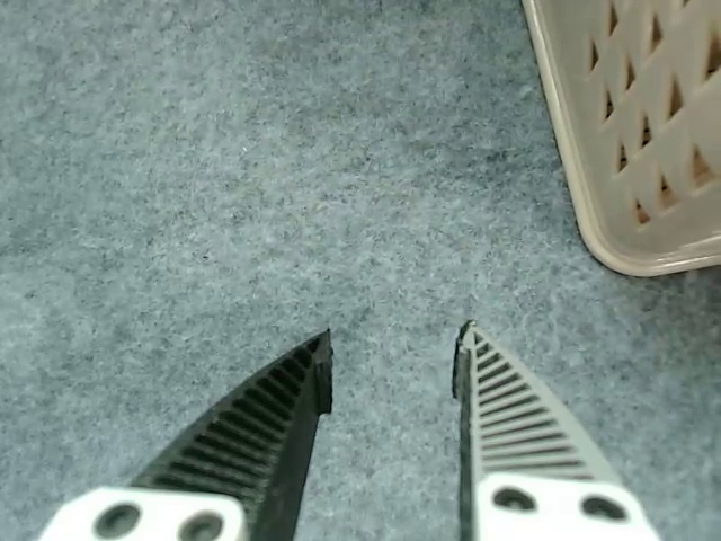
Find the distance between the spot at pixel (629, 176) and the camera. 0.142 metres
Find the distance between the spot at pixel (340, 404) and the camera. 0.170 metres
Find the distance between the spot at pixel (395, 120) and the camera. 0.187 metres
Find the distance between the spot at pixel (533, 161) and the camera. 0.179 metres
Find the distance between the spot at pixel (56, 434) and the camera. 0.180 metres
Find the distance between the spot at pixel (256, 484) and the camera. 0.086 metres
